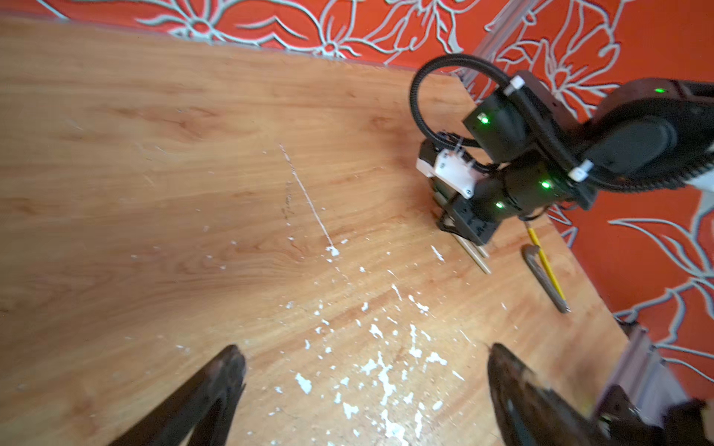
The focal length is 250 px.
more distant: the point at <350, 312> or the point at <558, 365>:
the point at <558, 365>
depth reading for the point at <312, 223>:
339 mm
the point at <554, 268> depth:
518 mm
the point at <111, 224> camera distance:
249 mm
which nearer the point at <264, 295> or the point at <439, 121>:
the point at <264, 295>
